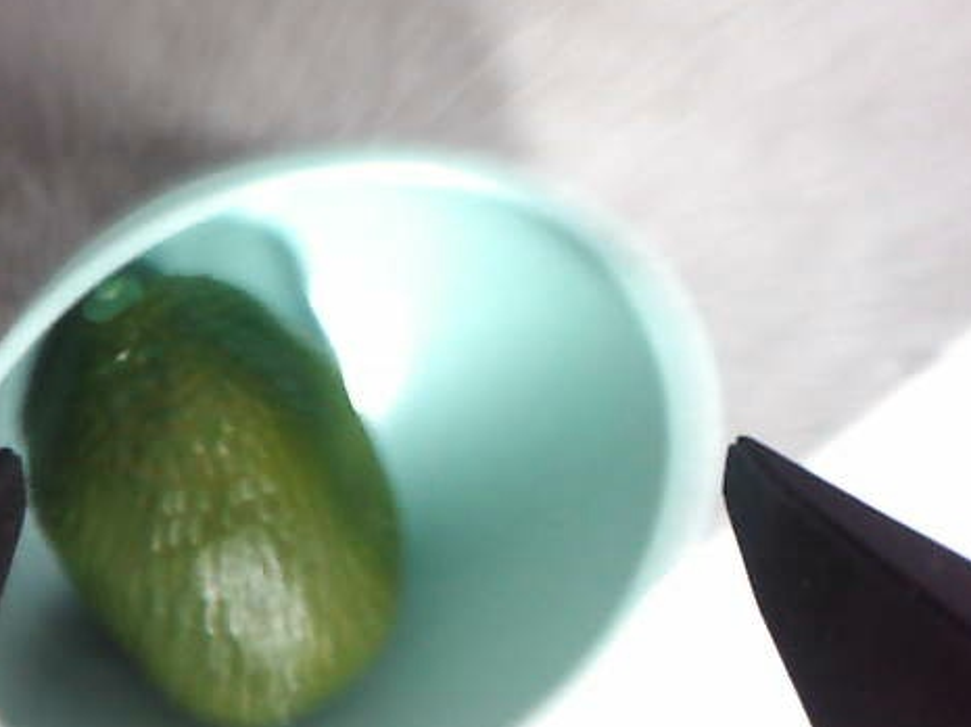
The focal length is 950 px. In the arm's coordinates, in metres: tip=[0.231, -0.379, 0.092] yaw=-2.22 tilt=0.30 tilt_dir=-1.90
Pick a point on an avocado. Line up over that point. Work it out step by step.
Avocado: at (211, 500)
Going straight down, the gripper lands at: (321, 362)
Gap right in the image ≈ -0.021 m
Gap up in the image ≈ -0.011 m
Image right, in the arm's axes = (cos(yaw), sin(yaw)) = (cos(-2.22), sin(-2.22)) = (-0.605, -0.797)
Image up, in the arm's axes = (-sin(yaw), cos(yaw)) = (0.797, -0.605)
Move = gap right · image right + gap up · image up = -0.021 · (-0.605, -0.797) + (-0.011) · (0.797, -0.605) = (0.004, 0.023) m
Goal = tip + move = (0.231, -0.379) + (0.004, 0.023) = (0.235, -0.356) m
Distance to move = √(0.004² + 0.023²) = 0.023 m
Lined up before moving (within 0.02 m)? 0.023 ≥ 0.02, so no
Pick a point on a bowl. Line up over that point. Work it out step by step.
Bowl: at (523, 354)
Going straight down, the gripper lands at: (321, 362)
Gap right in the image ≈ 0.042 m
Gap up in the image ≈ -0.008 m
Image right, in the arm's axes = (cos(yaw), sin(yaw)) = (cos(-2.22), sin(-2.22)) = (-0.605, -0.797)
Image up, in the arm's axes = (-sin(yaw), cos(yaw)) = (0.797, -0.605)
Move = gap right · image right + gap up · image up = 0.042 · (-0.605, -0.797) + (-0.008) · (0.797, -0.605) = (-0.032, -0.029) m
Goal = tip + move = (0.231, -0.379) + (-0.032, -0.029) = (0.199, -0.408) m
Distance to move = √((-0.032)² + (-0.029)²) = 0.043 m
Lined up before moving (within 0.02 m)? 0.043 ≥ 0.02, so no
